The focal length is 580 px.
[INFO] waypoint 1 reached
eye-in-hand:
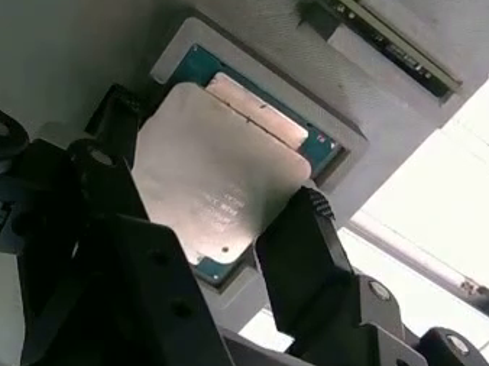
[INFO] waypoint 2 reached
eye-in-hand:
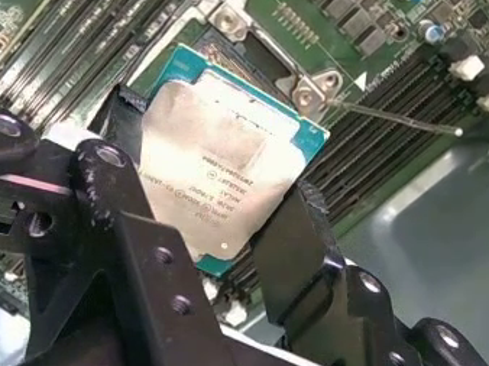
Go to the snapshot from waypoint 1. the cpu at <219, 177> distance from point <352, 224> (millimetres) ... 56
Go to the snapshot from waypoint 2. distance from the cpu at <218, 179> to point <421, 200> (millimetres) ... 153
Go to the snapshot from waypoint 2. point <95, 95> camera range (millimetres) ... 240
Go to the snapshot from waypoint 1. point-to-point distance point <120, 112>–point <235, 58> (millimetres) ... 31
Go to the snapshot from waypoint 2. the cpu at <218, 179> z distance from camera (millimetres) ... 149
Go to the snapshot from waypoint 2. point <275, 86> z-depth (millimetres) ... 246
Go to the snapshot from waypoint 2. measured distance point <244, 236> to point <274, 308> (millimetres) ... 26
